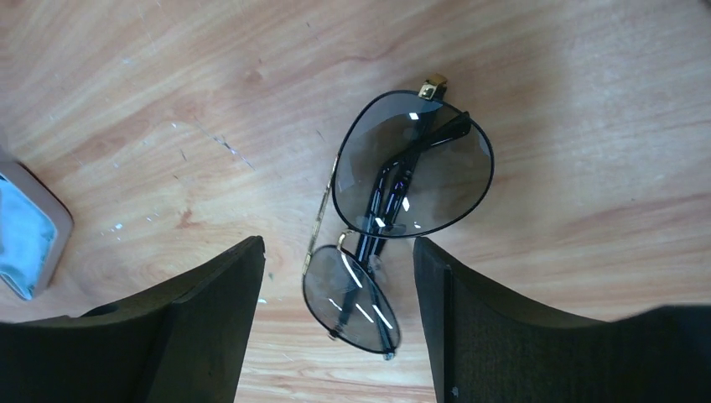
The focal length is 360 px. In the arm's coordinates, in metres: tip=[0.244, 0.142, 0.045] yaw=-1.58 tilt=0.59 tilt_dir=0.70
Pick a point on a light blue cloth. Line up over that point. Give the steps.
Light blue cloth: pixel (28, 231)
Where the gripper would land: (353, 229)
Gap right in the picture ≈ -0.303 m
Gap up in the picture ≈ -0.073 m
Picture right, in the arm's axes = (cos(yaw), sin(yaw)) = (cos(-1.58), sin(-1.58)) = (-0.009, -1.000)
Picture up, in the arm's axes = (-sin(yaw), cos(yaw)) = (1.000, -0.009)
Move = gap right * picture right + gap up * picture up = -0.303 * (-0.009, -1.000) + (-0.073) * (1.000, -0.009) = (-0.070, 0.304) m
Goal = tip + move = (0.244, 0.142) + (-0.070, 0.304) = (0.174, 0.446) m
Length of the move = sqrt((-0.070)^2 + 0.304^2) = 0.312 m
Lined up to begin with (within 0.02 m)? 0.312 >= 0.02, so no
